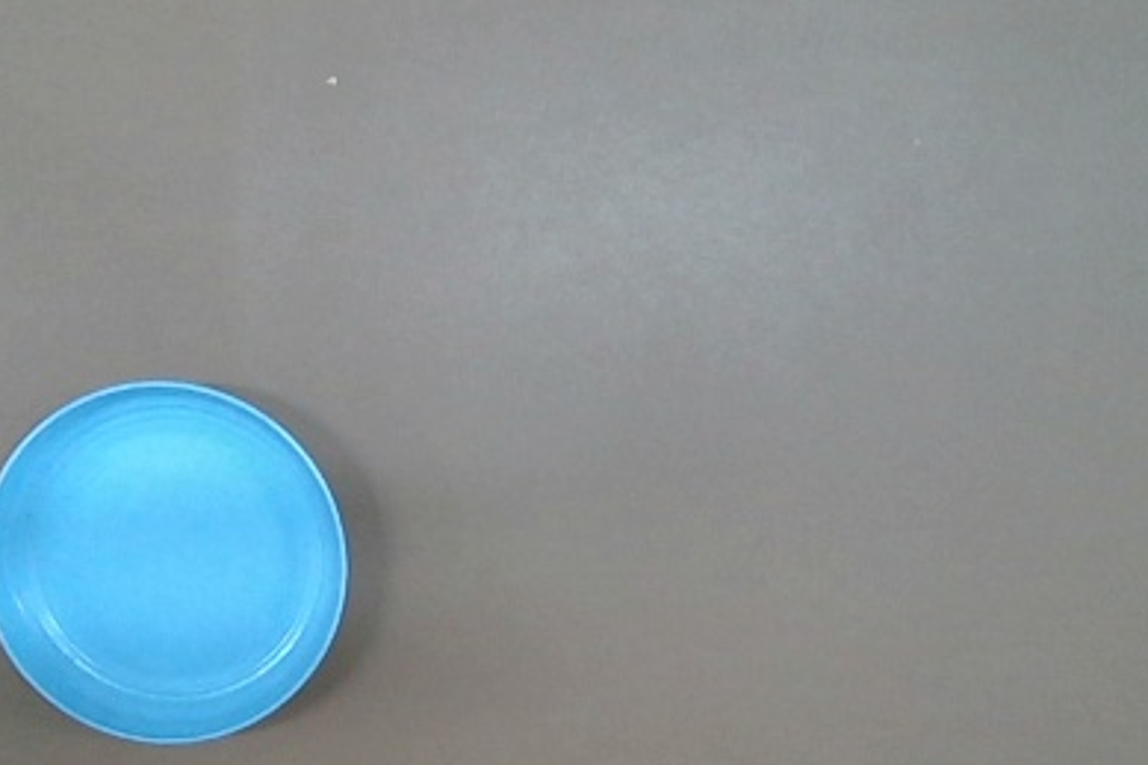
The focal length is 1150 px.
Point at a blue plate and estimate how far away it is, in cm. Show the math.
Pixel: (157, 539)
Endpoints: (84, 722), (243, 402)
Span in the image = √((243 - 84)² + (722 - 402)²) = 357 px
Physical span ≈ 19.9 cm
Depth = focal length × physical span / span in the image = 1150 × 19.9 / 357 = 64.1 cm
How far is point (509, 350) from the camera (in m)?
0.62
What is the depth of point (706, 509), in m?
0.63
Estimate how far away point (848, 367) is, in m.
0.62
